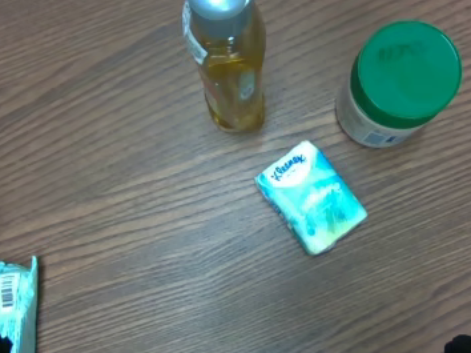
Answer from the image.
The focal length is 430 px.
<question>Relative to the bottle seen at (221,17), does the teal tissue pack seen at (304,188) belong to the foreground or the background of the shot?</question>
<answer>the background</answer>
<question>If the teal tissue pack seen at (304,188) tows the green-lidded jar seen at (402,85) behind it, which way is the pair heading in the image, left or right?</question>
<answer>left</answer>
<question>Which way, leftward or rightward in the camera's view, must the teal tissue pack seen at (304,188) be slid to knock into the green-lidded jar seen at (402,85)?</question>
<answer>rightward</answer>
